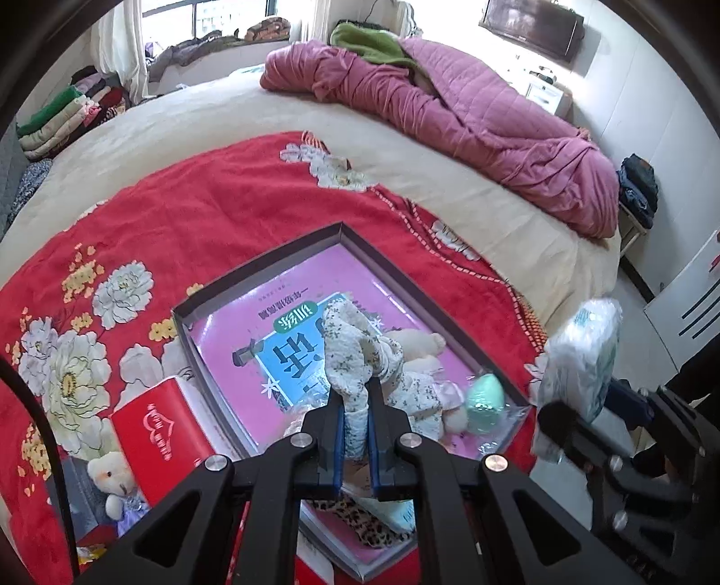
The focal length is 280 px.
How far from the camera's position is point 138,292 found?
277mm

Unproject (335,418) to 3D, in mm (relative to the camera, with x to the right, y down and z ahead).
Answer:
(-8, 36, 91)

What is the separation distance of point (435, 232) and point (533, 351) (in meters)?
0.220

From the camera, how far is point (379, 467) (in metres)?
0.071

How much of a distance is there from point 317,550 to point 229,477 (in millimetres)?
147

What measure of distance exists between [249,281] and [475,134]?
1.921ft

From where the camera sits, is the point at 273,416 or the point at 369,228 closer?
the point at 273,416

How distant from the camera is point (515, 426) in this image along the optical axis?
0.217 metres

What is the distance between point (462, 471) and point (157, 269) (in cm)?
39.5

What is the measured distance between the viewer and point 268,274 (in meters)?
0.299

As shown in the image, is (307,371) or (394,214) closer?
(307,371)

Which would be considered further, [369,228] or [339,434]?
[369,228]

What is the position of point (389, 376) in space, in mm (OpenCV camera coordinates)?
(15, 29, 127)

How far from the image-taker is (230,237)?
33.7 cm

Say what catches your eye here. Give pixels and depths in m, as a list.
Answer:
- plush toy [419,347]: 0.236 m
- red packet [158,437]: 0.132 m
- white floral scrunchie [356,347]: 0.107 m
- pink quilt [473,126]: 0.501 m
- shallow dark-rimmed box [288,250]: 0.306 m
- green sponge [484,398]: 0.217 m

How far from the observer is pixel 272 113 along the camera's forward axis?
24.41 inches

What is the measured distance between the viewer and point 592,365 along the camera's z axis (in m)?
0.078

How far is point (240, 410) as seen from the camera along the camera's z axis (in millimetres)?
226
